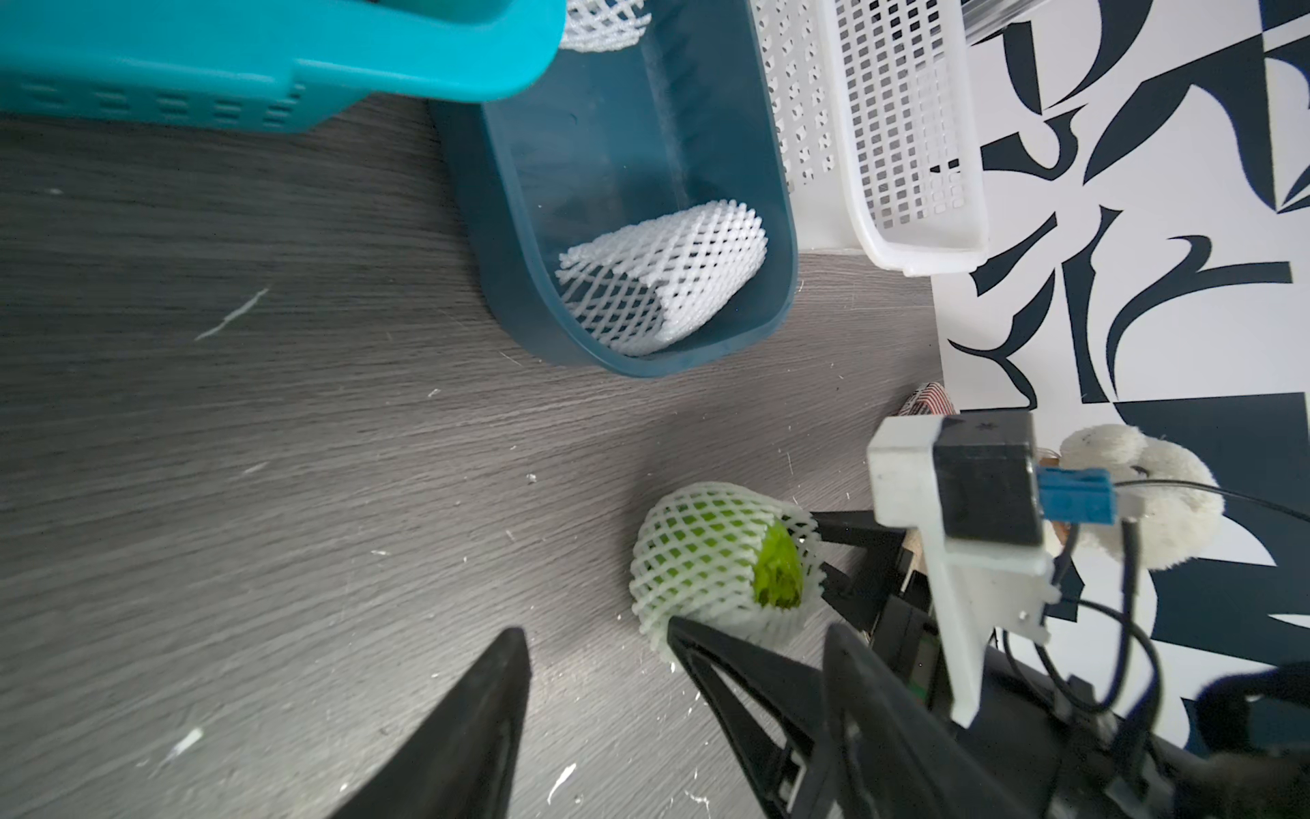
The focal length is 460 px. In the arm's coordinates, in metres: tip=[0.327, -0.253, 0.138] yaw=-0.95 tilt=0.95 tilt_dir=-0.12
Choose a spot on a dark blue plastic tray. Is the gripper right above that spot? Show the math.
Dark blue plastic tray: at (708, 355)
Where the gripper would land: (459, 572)
Error right in the picture ~ 0.074 m
Error up in the picture ~ 0.082 m
Picture right, in the arm's axes = (cos(yaw), sin(yaw)) = (cos(-0.95), sin(-0.95)) = (0.582, -0.813)
Picture up, in the arm's axes = (-sin(yaw), cos(yaw)) = (0.813, 0.582)
Move = error right * picture right + error up * picture up = 0.074 * (0.582, -0.813) + 0.082 * (0.813, 0.582) = (0.110, -0.012) m
Goal = tip + move = (0.327, -0.253) + (0.110, -0.012) = (0.437, -0.265) m
Length of the move = sqrt(0.110**2 + (-0.012)**2) = 0.111 m
Lined up (within 0.02 m)? 0.111 >= 0.02, so no
